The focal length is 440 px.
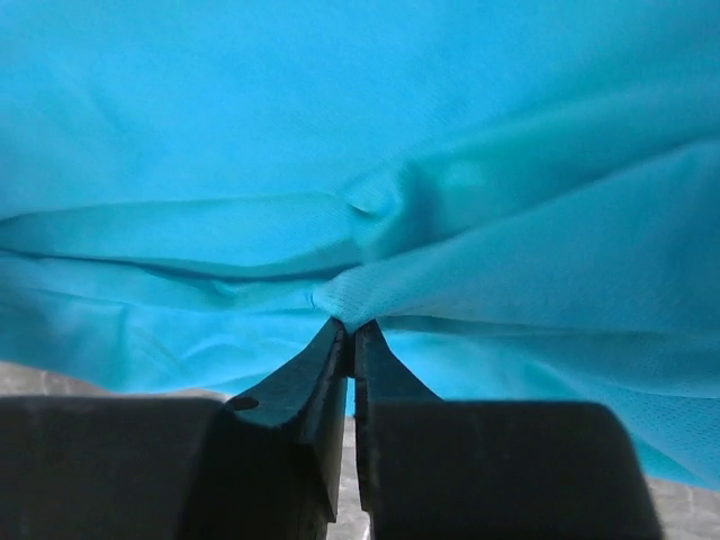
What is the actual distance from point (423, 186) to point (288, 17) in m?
0.083

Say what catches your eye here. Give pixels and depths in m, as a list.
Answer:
- teal cloth (350, 326): 0.126 m

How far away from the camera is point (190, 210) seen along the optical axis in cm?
21.8

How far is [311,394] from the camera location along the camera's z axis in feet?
0.260

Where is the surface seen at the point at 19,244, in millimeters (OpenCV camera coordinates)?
(-231, -15, 289)

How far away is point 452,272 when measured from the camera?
15.2 cm

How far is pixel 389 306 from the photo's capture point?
14.9 cm

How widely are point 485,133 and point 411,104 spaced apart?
30mm

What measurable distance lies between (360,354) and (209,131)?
0.142 meters

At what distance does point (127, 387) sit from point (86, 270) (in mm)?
74

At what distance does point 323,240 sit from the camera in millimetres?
189

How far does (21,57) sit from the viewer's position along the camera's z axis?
22.4 cm

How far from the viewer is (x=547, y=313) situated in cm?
15.1

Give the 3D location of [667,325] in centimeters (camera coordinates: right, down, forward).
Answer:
(9.6, 1.9, 14.1)

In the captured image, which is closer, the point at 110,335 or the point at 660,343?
the point at 660,343

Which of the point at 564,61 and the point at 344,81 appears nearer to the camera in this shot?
the point at 564,61

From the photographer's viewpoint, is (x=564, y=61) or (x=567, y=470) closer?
(x=567, y=470)

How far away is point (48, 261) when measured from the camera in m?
0.275
